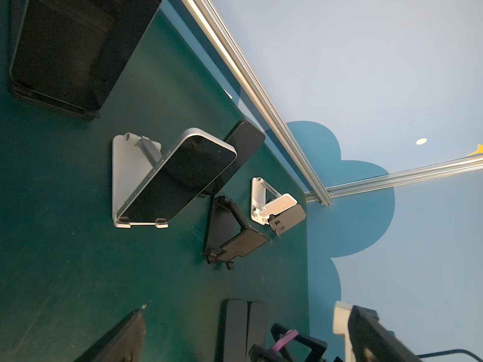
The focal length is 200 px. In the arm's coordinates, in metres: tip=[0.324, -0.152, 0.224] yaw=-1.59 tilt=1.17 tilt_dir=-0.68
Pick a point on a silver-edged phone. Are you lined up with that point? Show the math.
Silver-edged phone: at (180, 178)
Where the gripper would land if lowered vertically: (75, 297)
Gap right in the picture ≈ 0.036 m
Gap up in the picture ≈ 0.109 m
Picture right, in the arm's axes = (cos(yaw), sin(yaw)) = (cos(-1.59), sin(-1.59)) = (-0.019, -1.000)
Picture up, in the arm's axes = (-sin(yaw), cos(yaw)) = (1.000, -0.019)
Move = gap right × picture right + gap up × picture up = 0.036 × (-0.019, -1.000) + 0.109 × (1.000, -0.019) = (0.108, -0.038) m
Goal = tip + move = (0.324, -0.152) + (0.108, -0.038) = (0.432, -0.190) m
Length of the move = √(0.108² + (-0.038)²) = 0.114 m
Lined up (within 0.02 m)? 0.114 ≥ 0.02, so no
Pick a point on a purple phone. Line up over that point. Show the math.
Purple phone: at (286, 340)
Where the gripper would land if lowered vertically: (75, 297)
Gap right in the picture ≈ 0.198 m
Gap up in the picture ≈ -0.055 m
Picture right, in the arm's axes = (cos(yaw), sin(yaw)) = (cos(-1.59), sin(-1.59)) = (-0.019, -1.000)
Picture up, in the arm's axes = (-sin(yaw), cos(yaw)) = (1.000, -0.019)
Move = gap right × picture right + gap up × picture up = 0.198 × (-0.019, -1.000) + (-0.055) × (1.000, -0.019) = (-0.059, -0.197) m
Goal = tip + move = (0.324, -0.152) + (-0.059, -0.197) = (0.265, -0.349) m
Length of the move = √((-0.059)² + (-0.197)²) = 0.206 m
Lined up to begin with (within 0.02 m)? 0.206 ≥ 0.02, so no
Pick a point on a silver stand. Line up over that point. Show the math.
Silver stand: at (130, 175)
Where the gripper would land if lowered vertically: (75, 297)
Gap right in the picture ≈ 0.023 m
Gap up in the picture ≈ 0.132 m
Picture right, in the arm's axes = (cos(yaw), sin(yaw)) = (cos(-1.59), sin(-1.59)) = (-0.019, -1.000)
Picture up, in the arm's axes = (-sin(yaw), cos(yaw)) = (1.000, -0.019)
Move = gap right × picture right + gap up × picture up = 0.023 × (-0.019, -1.000) + 0.132 × (1.000, -0.019) = (0.132, -0.026) m
Goal = tip + move = (0.324, -0.152) + (0.132, -0.026) = (0.456, -0.178) m
Length of the move = √(0.132² + (-0.026)²) = 0.135 m
Lined up to begin with (within 0.02 m)? 0.135 ≥ 0.02, so no
